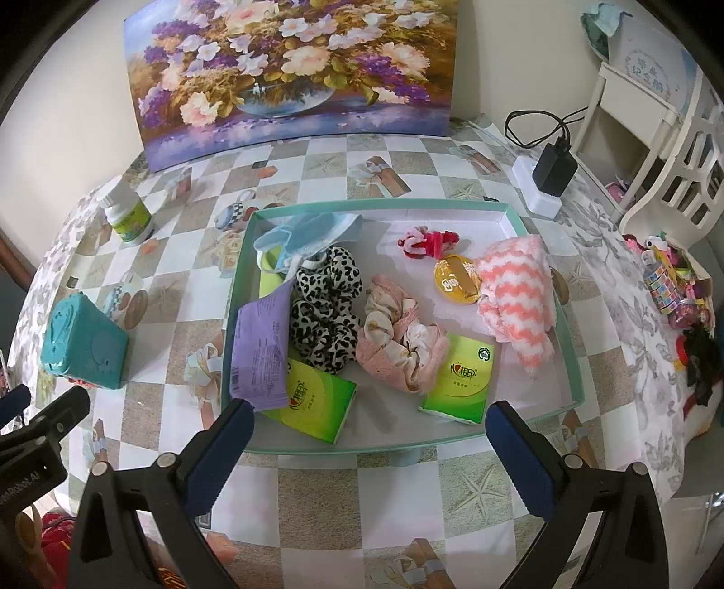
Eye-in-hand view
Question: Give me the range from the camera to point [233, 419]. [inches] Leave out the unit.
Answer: 3.4

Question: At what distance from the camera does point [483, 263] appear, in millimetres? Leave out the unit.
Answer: 222

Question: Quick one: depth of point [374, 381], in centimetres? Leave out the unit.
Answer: 21.9

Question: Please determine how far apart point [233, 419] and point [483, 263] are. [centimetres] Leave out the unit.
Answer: 21.7

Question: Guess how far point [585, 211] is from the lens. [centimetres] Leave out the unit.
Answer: 34.3

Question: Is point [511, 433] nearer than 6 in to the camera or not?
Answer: yes

